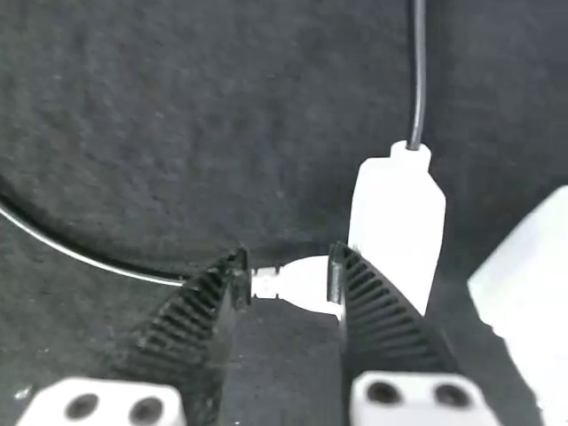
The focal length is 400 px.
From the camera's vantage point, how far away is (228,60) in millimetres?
114

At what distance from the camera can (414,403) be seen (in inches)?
2.87

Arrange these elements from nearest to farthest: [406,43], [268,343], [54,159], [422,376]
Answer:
[422,376]
[406,43]
[54,159]
[268,343]

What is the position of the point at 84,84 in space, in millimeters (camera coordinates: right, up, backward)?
(-58, 36, -120)

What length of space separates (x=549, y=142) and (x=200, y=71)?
0.341 feet

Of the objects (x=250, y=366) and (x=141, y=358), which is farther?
(x=250, y=366)

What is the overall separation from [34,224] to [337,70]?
4.70 inches

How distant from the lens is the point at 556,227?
0.13 metres

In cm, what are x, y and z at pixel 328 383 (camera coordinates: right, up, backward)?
(2.2, -7.8, -17.8)

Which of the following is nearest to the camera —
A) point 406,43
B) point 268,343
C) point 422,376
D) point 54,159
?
point 422,376

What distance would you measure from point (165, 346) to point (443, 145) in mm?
95

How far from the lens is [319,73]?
0.11 metres

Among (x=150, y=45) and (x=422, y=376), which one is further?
(x=150, y=45)

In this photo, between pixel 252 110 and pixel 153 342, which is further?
pixel 252 110

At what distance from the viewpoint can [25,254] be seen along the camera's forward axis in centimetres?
15.3

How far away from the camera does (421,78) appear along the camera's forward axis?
11.2 cm

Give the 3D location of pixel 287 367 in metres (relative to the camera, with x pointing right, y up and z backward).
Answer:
(0.003, -0.070, -0.175)

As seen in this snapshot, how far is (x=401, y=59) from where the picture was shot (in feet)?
0.36

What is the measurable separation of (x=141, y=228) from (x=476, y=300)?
123 mm

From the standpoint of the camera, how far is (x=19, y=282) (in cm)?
16.1

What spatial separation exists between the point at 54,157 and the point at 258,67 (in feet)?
0.24

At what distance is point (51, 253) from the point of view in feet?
0.50

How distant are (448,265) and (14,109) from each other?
0.15m
